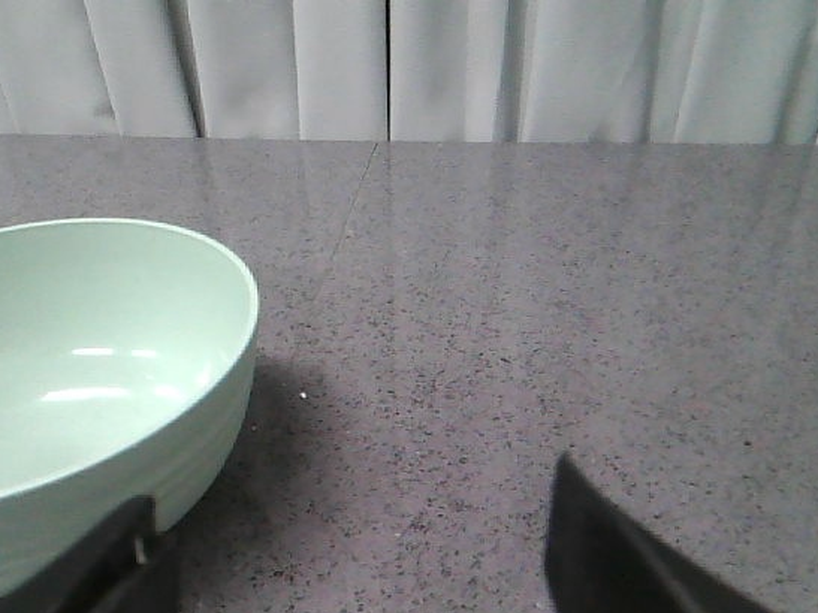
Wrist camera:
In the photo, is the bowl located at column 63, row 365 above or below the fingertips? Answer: The bowl located at column 63, row 365 appears above the fingertips in the photo.
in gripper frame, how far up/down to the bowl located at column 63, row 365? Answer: Move the gripper 7.7 centimetres down.
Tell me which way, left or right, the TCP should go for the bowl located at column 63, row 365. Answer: Left for the bowl located at column 63, row 365.
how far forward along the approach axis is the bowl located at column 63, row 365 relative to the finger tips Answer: Something like 26.1 centimetres.
